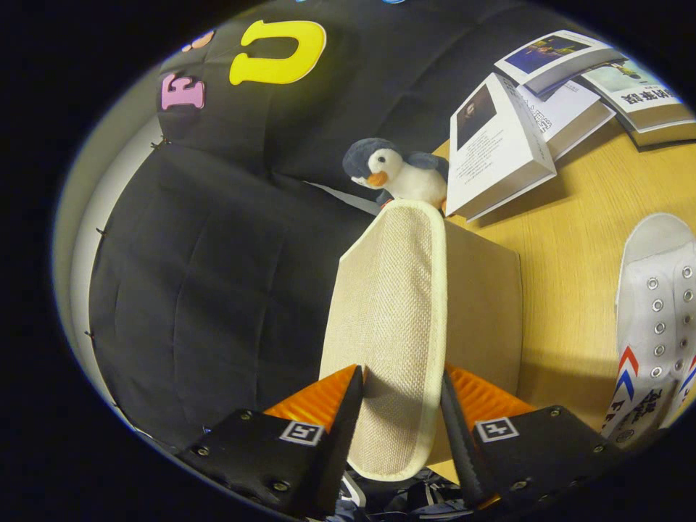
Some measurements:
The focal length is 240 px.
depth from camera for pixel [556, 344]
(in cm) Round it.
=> Roughly 15 cm from the viewpoint.
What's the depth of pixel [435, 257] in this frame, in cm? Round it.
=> I'd say 14 cm.
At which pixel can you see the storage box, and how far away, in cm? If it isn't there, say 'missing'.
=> [483, 312], 17 cm
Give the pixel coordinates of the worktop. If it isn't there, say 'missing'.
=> [581, 238]
